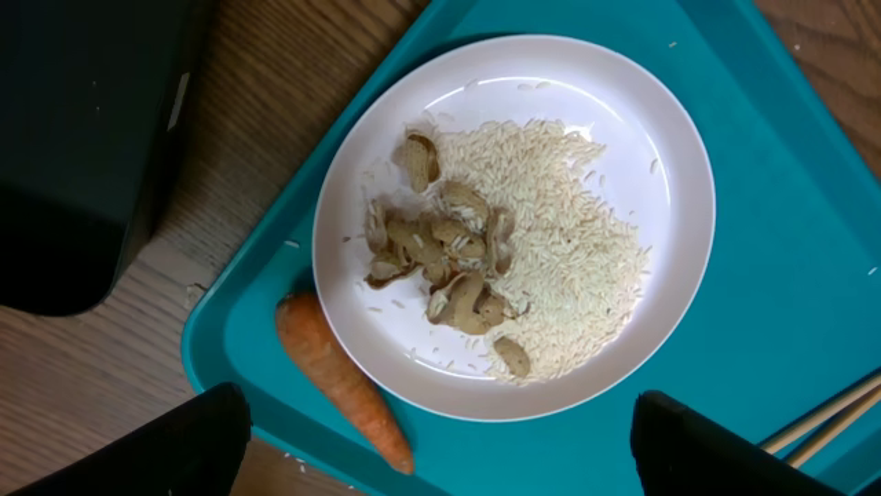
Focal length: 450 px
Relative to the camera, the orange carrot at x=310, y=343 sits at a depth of 8in.
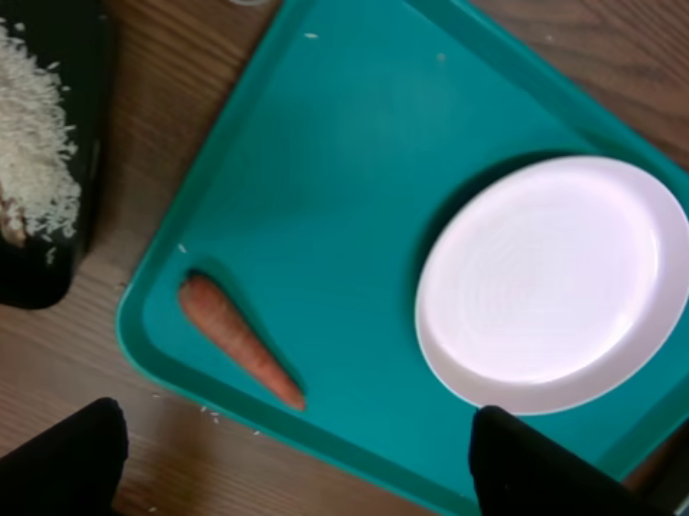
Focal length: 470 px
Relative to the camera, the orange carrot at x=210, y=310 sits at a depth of 11in.
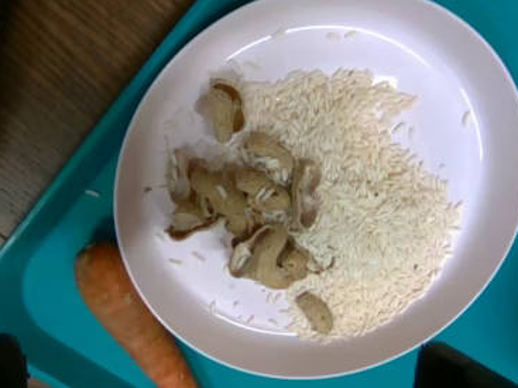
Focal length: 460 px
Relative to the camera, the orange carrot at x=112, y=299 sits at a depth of 8in.
